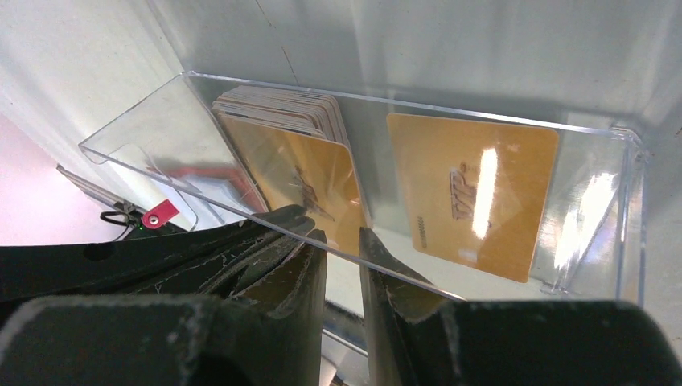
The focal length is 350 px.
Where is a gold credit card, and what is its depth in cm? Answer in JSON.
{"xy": [474, 165], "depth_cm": 11.7}
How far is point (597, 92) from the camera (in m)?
0.09
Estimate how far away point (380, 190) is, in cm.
16.3
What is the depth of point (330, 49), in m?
0.12
